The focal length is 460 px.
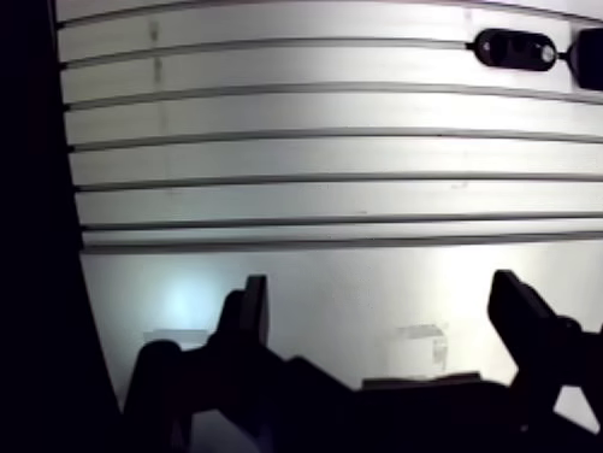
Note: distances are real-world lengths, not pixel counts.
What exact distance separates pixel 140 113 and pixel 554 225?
522mm

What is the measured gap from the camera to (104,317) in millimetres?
550

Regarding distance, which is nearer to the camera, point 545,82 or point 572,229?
point 545,82

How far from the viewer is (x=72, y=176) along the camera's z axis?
1.681ft

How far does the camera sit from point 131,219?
523mm

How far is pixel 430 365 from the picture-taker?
580 mm

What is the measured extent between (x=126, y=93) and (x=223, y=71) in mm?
113

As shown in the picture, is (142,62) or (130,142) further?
(130,142)

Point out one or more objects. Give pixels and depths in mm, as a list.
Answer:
- tabletop (333, 157): 503 mm

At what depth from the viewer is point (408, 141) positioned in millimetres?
497

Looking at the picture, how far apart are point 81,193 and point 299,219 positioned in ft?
0.87

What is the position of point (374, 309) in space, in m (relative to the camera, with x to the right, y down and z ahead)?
(0.089, 0.100, 0.551)

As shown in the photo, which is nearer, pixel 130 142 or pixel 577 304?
pixel 130 142

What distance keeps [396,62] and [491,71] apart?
0.11m

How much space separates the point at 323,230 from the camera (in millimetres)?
529

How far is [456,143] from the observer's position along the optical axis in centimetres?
49.8

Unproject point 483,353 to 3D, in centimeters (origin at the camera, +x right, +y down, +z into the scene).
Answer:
(24.7, 17.2, 57.6)

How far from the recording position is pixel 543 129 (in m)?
0.49
